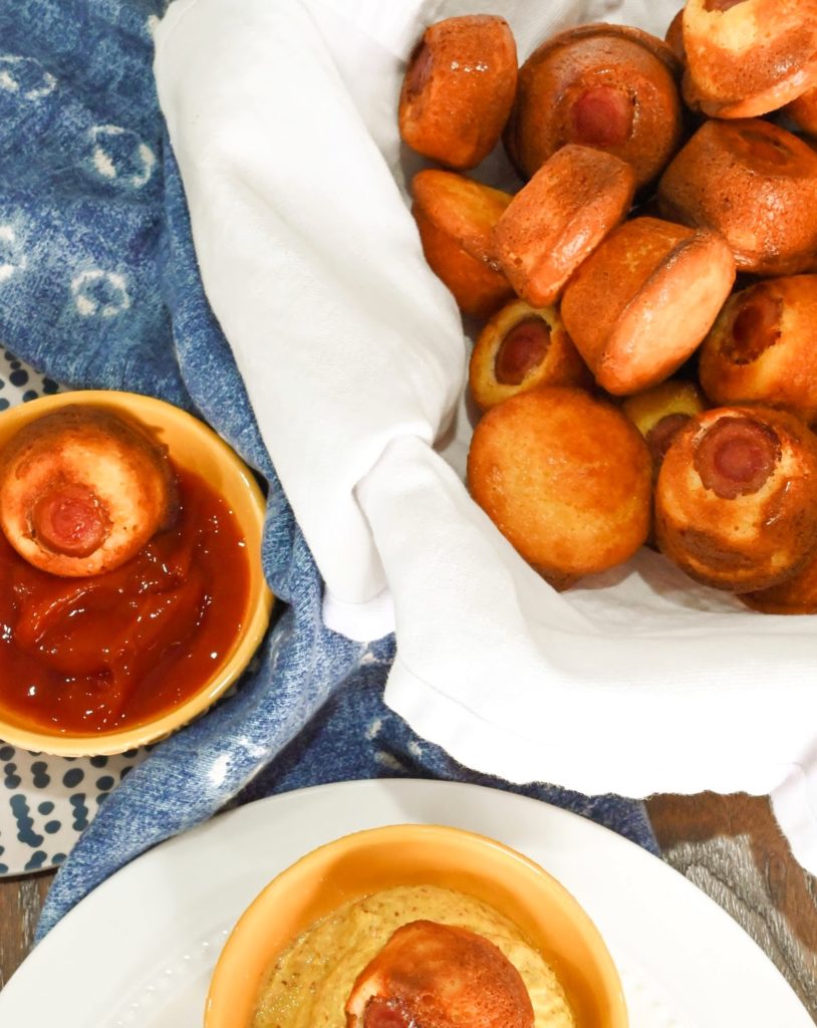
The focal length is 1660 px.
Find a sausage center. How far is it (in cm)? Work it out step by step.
Location: (736, 457)
Edges: (703, 482), (771, 430)
Size in pixels = √((771 − 703)² + (482 − 430)²) = 86 px
Actual size ≈ 2.1 cm
Distance = focal length × actual size / size in pixels = 1660 × 2.1 / 86 = 40.5 cm
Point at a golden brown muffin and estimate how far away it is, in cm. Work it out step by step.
Location: (562, 480)
Edges: (505, 402), (621, 560)
Size in pixels = √((621 − 505)² + (560 − 402)²) = 196 px
Actual size ≈ 4.9 cm
Distance = focal length × actual size / size in pixels = 1660 × 4.9 / 196 = 41.5 cm
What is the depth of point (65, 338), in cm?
50.3
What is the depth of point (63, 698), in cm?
46.5
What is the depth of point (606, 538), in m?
0.411
